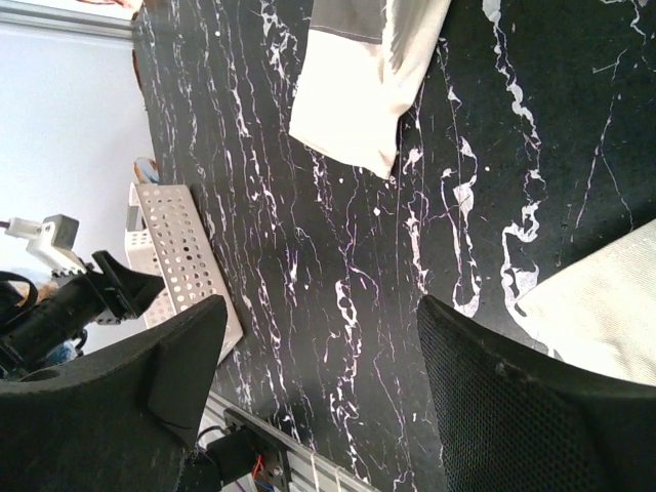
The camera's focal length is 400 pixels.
Which is nearer in depth, the spot at (501, 134) or the spot at (44, 376)?
spot at (44, 376)
Camera distance of the spot at (312, 177), in mm? Number only.
376
I want to know how far the spot at (5, 157) is from the camera. (Unit: mm) Number only.
702
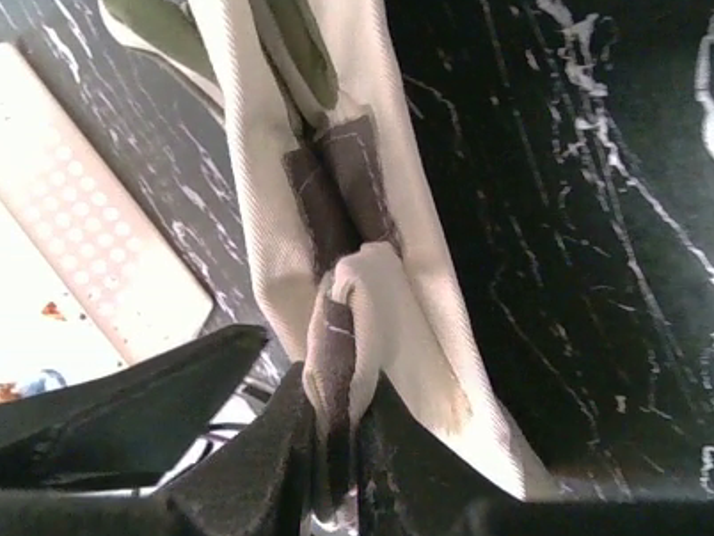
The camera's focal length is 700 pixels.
Which is nearer in depth, the spot at (109, 130) or the spot at (498, 213)?
spot at (498, 213)
Camera distance of the spot at (608, 423), in mm? Number only.
231
I want to know how far the spot at (121, 70) is from the camera. (Unit: mm) Number only.
396
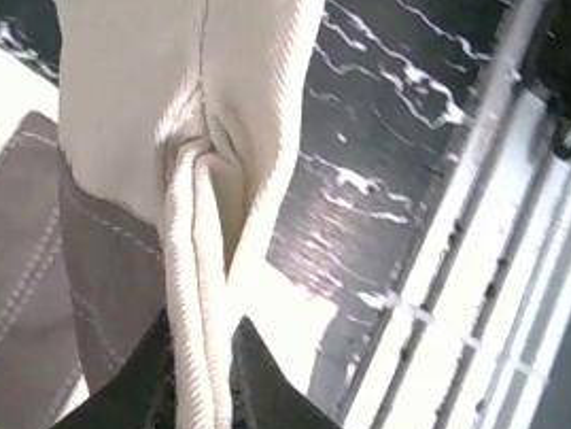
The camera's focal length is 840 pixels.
Which is nearer in depth, the spot at (240, 13) or the spot at (279, 241)?
spot at (240, 13)
Camera distance of the spot at (30, 325), in mm? Number only.
320
I want to know how far the spot at (279, 158) is from the camera. (Unit: mm) Number only.
122
